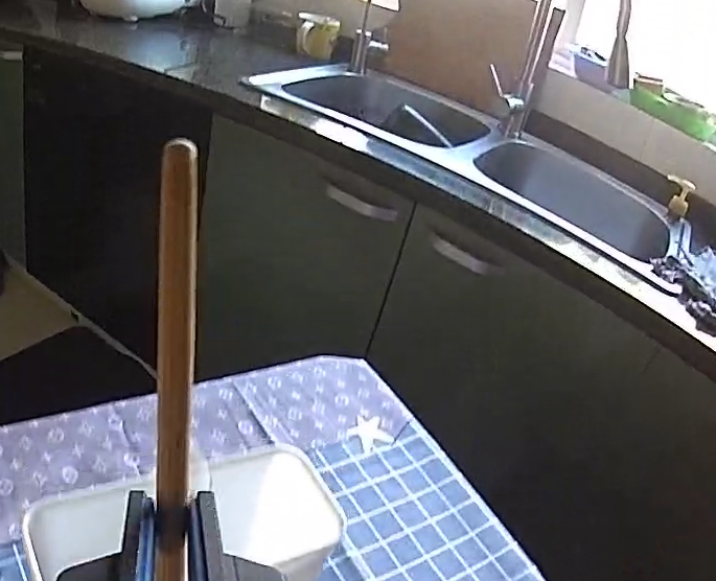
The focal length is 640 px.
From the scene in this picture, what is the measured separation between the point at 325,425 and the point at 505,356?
451 mm

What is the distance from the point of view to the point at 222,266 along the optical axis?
121.3cm

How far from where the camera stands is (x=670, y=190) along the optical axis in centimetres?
120.5

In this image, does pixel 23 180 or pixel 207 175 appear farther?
pixel 23 180

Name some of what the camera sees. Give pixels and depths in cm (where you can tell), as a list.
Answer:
- sink (571, 193): 118.7 cm
- white utensil caddy (304, 517): 29.6 cm
- light wooden chopstick (176, 340)

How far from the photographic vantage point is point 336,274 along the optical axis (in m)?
1.068

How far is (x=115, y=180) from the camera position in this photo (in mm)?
1295

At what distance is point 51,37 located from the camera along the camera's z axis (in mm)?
1227

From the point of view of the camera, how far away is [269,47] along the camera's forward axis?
1420 millimetres

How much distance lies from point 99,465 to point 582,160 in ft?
3.760

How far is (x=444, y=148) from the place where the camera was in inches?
41.14

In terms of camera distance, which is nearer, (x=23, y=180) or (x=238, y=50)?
(x=238, y=50)

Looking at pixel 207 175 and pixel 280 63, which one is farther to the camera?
pixel 280 63

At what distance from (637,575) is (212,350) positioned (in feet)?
3.101

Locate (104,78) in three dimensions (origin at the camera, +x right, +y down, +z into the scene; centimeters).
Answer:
(-49.0, -44.3, 118.8)

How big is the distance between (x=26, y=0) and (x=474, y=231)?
1.446 metres

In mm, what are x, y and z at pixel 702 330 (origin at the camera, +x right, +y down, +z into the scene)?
(481, 40, 790)

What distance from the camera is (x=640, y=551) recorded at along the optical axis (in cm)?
89.8
